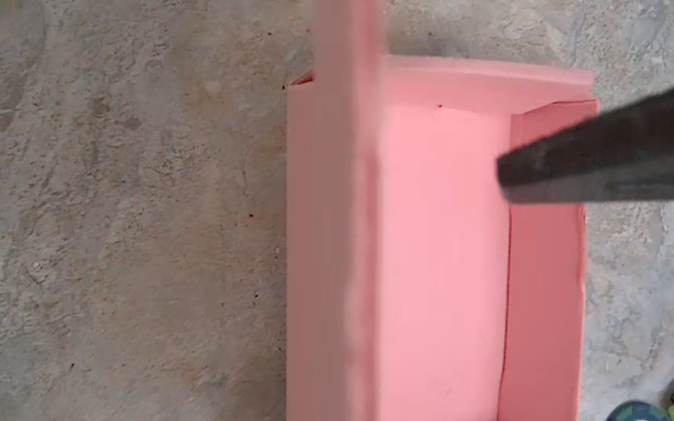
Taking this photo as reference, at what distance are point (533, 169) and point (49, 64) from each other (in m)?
0.19

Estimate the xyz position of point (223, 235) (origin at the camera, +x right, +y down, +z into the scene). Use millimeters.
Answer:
(-47, 10, 233)

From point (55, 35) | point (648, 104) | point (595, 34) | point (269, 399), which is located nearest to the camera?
point (648, 104)

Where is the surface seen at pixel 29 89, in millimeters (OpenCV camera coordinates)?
(-116, -42, 214)

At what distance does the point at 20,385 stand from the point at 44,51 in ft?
0.39

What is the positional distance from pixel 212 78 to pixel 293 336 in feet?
0.34

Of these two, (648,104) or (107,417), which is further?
(107,417)

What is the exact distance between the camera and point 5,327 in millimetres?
211

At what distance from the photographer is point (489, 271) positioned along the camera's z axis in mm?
251

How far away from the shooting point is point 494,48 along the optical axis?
0.878ft

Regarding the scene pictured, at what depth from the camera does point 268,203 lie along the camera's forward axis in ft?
0.78

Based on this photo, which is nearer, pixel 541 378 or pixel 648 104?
pixel 648 104

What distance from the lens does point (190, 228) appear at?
229mm

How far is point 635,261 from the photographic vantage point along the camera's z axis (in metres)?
0.29

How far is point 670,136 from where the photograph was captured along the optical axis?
77 mm

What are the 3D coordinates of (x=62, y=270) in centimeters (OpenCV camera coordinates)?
(-10.5, 2.1, 21.6)

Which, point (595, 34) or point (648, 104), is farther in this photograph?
point (595, 34)

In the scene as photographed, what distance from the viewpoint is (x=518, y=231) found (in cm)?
25.4

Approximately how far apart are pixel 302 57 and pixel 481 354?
13.9 centimetres

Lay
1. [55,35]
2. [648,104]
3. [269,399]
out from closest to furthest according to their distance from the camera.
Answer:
1. [648,104]
2. [55,35]
3. [269,399]

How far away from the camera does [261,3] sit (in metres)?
0.24

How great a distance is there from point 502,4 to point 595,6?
0.05 m
